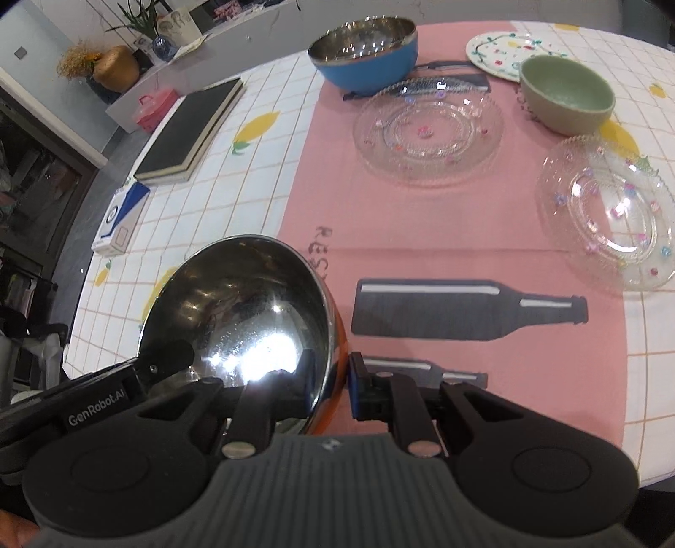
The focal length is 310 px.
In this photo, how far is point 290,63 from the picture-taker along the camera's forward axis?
0.438 meters

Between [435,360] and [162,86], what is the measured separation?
2084 millimetres

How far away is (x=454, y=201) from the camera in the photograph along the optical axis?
237mm

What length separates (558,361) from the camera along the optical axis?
0.539 feet

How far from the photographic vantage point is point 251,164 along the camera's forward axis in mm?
350

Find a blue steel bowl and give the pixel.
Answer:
(365, 53)

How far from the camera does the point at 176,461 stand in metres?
0.048

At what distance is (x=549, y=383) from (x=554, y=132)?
230mm

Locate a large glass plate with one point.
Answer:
(428, 131)

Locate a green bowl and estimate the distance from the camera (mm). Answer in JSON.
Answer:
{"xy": [565, 95], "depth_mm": 209}

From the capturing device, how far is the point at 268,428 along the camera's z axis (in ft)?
0.216

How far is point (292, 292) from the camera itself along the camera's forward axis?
165 millimetres

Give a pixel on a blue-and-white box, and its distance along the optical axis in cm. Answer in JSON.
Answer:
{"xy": [120, 221], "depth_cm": 38.9}

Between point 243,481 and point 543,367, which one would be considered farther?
point 543,367

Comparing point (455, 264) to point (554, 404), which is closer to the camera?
point (554, 404)

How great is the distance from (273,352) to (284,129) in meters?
0.297

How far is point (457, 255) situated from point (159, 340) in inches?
8.15

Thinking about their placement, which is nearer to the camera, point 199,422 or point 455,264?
point 199,422

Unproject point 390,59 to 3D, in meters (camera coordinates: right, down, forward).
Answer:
(0.058, -0.226, 0.256)

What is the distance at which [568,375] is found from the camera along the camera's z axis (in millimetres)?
158

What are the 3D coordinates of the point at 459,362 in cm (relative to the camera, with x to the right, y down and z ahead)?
(8.3, 5.2, 19.2)

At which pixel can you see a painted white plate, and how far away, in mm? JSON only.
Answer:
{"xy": [502, 53], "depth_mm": 277}
